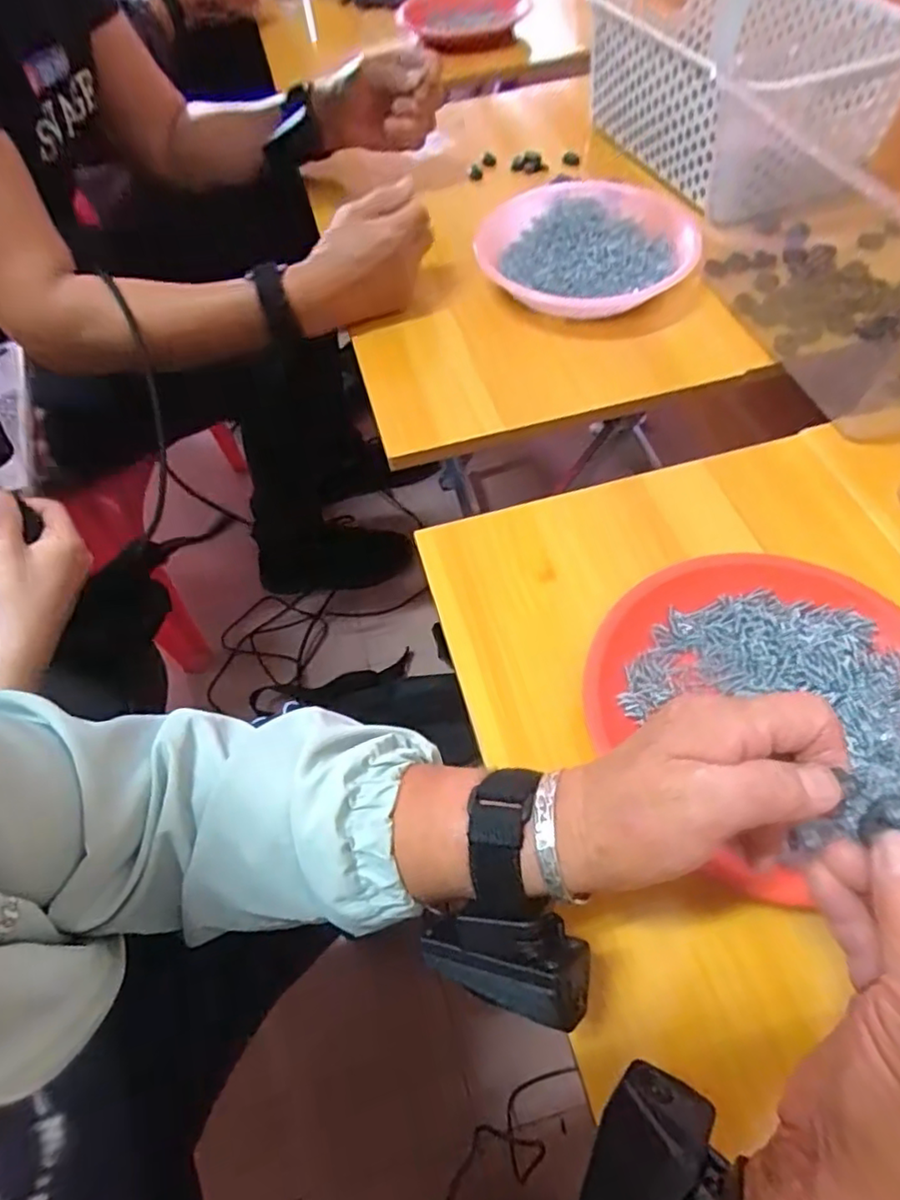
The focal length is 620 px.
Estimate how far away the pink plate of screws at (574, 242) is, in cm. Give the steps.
Endpoints: (474, 246), (702, 246)
Physical size ~ 21.1 cm
Size in pixels = 702 - 474 = 228 px
Distance = focal length * physical size / size in pixels = 620 * 21.1 / 228 = 57.4 cm
